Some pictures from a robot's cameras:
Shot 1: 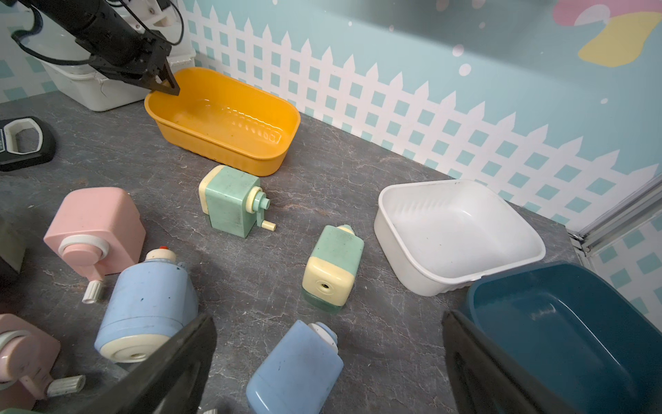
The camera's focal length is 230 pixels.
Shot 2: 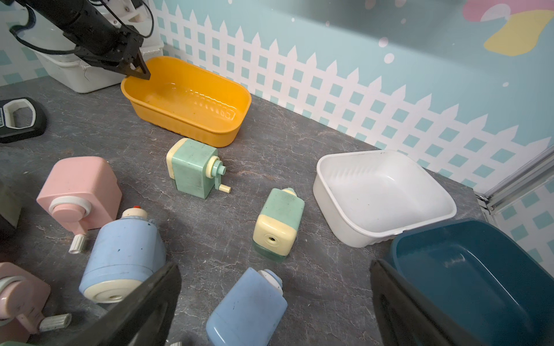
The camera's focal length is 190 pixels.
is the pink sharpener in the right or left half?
left
